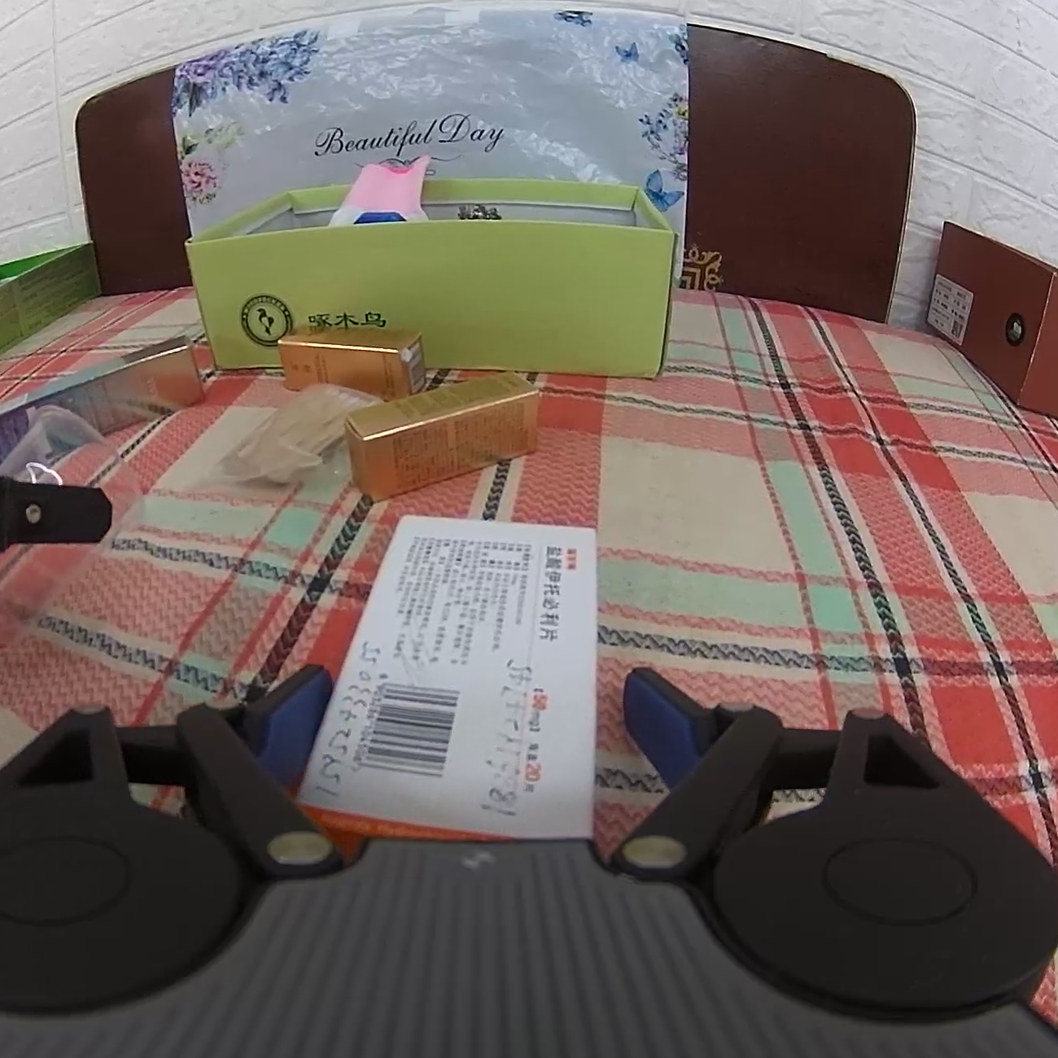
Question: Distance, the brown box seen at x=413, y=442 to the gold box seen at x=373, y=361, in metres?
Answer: Approx. 0.083 m.

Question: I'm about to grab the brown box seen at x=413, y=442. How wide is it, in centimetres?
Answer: Approx. 3.7 cm.

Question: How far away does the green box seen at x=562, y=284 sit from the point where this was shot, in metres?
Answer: Approx. 0.290 m.

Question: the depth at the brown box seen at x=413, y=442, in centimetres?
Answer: Approx. 23.2 cm.

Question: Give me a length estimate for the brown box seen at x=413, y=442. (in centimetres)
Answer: Approx. 8.0 cm.

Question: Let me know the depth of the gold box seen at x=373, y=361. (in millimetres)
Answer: Approx. 293 mm.

